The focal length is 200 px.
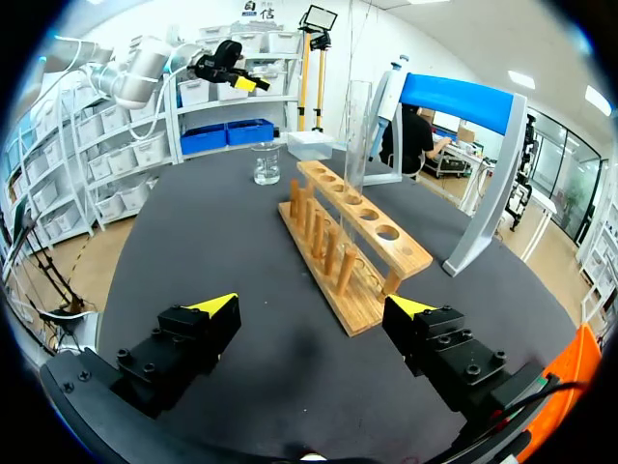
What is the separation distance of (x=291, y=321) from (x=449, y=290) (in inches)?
8.06

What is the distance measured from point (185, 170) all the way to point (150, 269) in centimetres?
40.7

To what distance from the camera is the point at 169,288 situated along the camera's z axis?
7.89 inches

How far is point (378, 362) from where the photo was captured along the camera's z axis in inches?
5.98

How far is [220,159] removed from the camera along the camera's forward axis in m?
0.583

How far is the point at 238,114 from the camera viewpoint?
1923 mm

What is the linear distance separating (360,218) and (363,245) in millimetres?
111

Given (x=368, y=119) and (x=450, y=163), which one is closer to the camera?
(x=368, y=119)

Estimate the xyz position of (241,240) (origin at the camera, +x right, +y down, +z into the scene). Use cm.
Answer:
(-10.4, 2.1, 28.5)

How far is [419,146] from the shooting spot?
1431 mm

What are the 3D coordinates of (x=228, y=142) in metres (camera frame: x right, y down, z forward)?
(-0.741, -0.727, 1.574)

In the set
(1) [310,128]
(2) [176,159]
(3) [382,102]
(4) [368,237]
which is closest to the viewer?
(4) [368,237]

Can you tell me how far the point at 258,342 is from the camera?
6.53 inches

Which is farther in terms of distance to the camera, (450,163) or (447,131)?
(450,163)

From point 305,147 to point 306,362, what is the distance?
1.732 ft

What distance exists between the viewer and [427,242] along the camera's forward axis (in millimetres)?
297

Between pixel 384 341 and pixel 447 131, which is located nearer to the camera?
pixel 384 341

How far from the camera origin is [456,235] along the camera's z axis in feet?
1.031

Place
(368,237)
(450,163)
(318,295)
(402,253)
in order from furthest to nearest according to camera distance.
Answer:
(450,163)
(318,295)
(368,237)
(402,253)

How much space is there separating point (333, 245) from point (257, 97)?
174.9 cm

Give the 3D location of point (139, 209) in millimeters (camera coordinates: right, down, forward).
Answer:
(-1748, -165, 1496)

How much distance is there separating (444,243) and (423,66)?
3.775 m

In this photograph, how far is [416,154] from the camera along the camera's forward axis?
1485 millimetres
